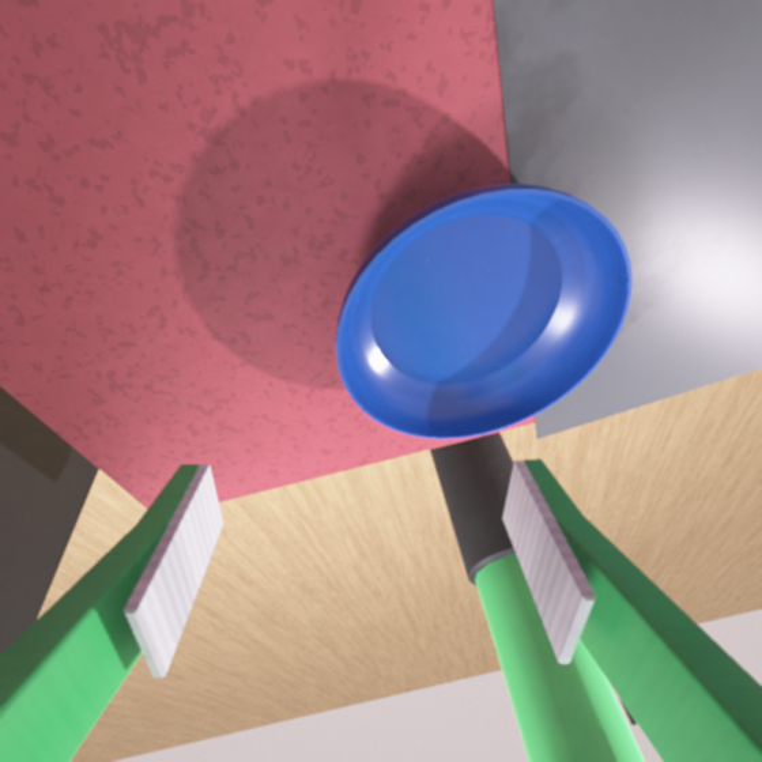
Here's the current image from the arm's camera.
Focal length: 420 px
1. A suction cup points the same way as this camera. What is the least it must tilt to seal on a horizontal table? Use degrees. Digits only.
43
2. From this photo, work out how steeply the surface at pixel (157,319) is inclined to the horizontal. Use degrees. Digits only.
0
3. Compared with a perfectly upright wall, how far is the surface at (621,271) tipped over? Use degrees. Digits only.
8
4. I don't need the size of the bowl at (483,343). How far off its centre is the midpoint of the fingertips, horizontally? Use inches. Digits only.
2.7
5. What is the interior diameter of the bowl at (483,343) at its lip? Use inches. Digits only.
5.1
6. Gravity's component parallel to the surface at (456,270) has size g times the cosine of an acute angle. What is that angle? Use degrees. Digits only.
90
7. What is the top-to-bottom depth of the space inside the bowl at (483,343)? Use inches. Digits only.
1.0
